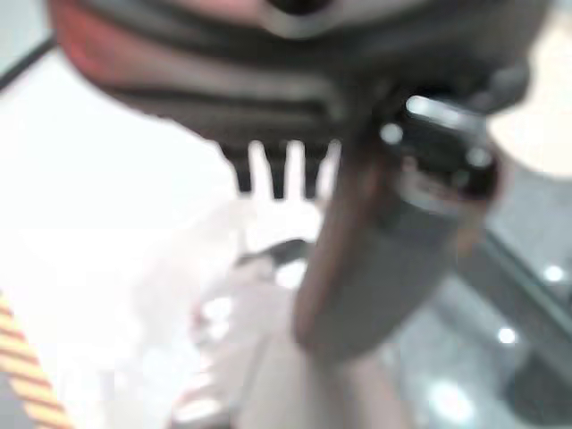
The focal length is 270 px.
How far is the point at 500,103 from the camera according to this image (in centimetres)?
5.0

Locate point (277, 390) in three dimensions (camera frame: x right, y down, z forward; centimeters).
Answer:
(-0.9, 6.6, 10.9)

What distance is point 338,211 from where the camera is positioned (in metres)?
0.064

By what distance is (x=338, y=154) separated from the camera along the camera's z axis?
0.069m

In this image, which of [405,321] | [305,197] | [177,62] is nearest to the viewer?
[177,62]

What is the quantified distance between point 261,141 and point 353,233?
0.039m

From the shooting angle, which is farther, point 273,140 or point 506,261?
point 506,261

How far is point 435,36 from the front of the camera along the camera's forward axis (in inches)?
1.54

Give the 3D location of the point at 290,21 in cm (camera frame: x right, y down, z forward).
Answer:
(-0.1, -2.8, 3.8)

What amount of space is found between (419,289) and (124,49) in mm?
73

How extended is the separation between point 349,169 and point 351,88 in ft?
0.058

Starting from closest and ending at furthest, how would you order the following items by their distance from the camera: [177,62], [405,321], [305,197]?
1. [177,62]
2. [405,321]
3. [305,197]

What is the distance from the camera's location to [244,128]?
0.065 metres

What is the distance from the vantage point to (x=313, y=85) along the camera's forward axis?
4.6cm

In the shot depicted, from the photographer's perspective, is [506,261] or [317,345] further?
[506,261]

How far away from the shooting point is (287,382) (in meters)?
0.109

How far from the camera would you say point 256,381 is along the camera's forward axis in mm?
122

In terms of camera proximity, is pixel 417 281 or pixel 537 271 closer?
pixel 417 281

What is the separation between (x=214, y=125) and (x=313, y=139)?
0.080 feet

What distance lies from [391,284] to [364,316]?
0.016 m

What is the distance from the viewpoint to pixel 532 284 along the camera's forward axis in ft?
0.750

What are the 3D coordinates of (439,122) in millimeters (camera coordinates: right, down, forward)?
(27, -19, 51)
